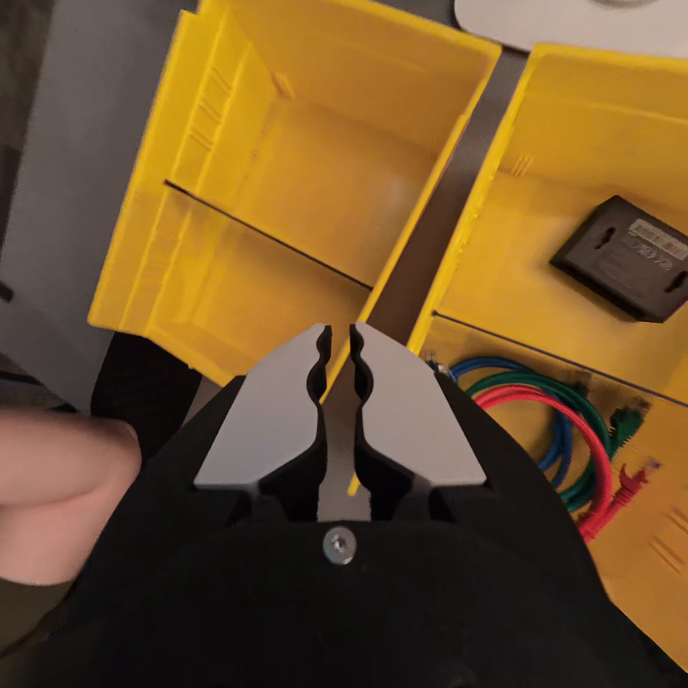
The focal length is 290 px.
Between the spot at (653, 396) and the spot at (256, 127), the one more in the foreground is the spot at (653, 396).
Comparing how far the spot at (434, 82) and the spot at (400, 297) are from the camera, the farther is the spot at (400, 297).
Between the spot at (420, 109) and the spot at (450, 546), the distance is 10.9 inches.
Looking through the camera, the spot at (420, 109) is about 8.7 inches away.
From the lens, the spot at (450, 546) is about 2.0 inches away.
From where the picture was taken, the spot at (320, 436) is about 3.0 inches away.
